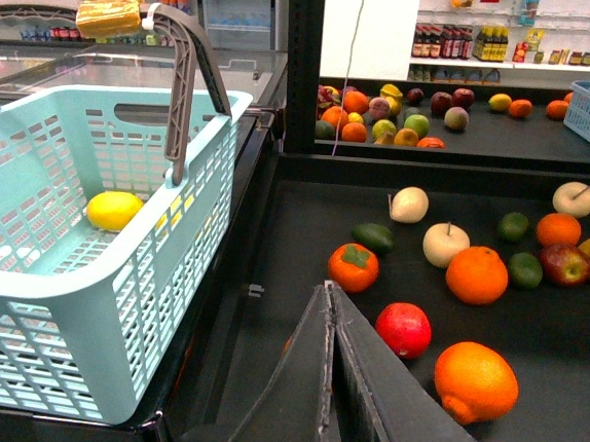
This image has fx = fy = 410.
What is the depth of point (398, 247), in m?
0.83
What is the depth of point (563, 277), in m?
0.72
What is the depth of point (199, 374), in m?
0.46
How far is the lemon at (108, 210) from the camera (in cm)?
55.5
